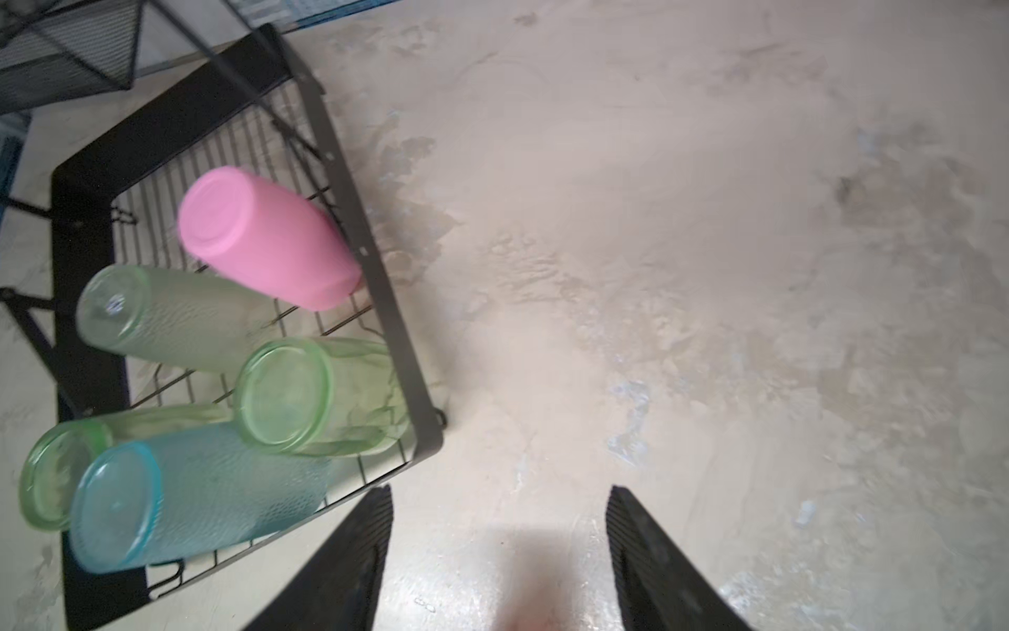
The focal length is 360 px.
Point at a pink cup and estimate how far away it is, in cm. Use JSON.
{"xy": [254, 231], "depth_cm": 21.5}
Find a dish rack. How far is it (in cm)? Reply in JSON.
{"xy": [187, 134], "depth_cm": 37.9}
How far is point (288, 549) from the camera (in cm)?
29.8
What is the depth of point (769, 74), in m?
0.29
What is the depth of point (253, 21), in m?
0.45
